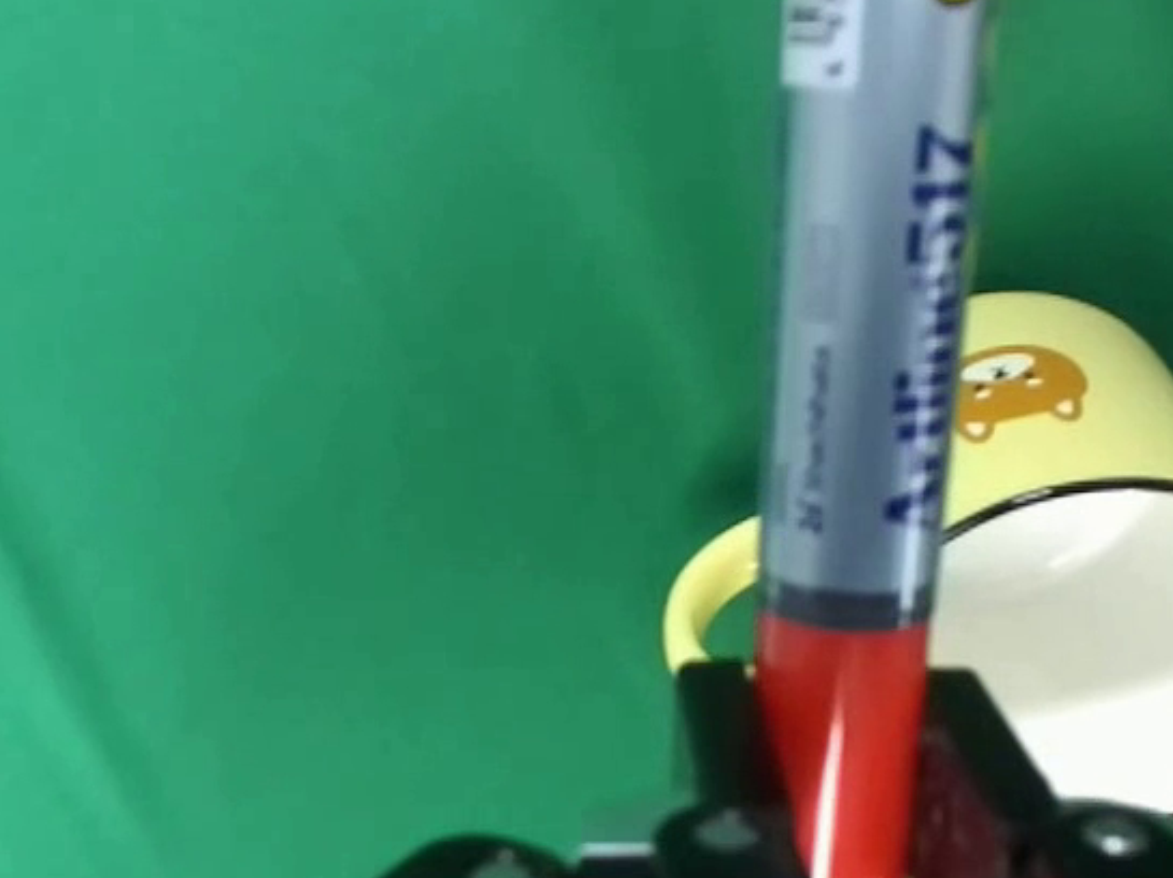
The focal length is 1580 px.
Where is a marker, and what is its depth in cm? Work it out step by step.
Location: (872, 347)
Opposite edges: (773, 363), (960, 371)
Size in the image = sqrt((960 - 773)^2 + (371 - 363)^2) = 187 px
Physical size: about 1.6 cm
Distance from the camera = focal length * physical size / size in the image = 1580 * 1.6 / 187 = 13.5 cm
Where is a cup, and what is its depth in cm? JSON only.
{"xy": [1109, 562], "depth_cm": 36.6}
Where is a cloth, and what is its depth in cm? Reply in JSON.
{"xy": [205, 328], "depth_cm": 34.8}
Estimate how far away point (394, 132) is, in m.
0.320
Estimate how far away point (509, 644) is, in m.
0.407
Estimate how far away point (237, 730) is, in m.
0.427
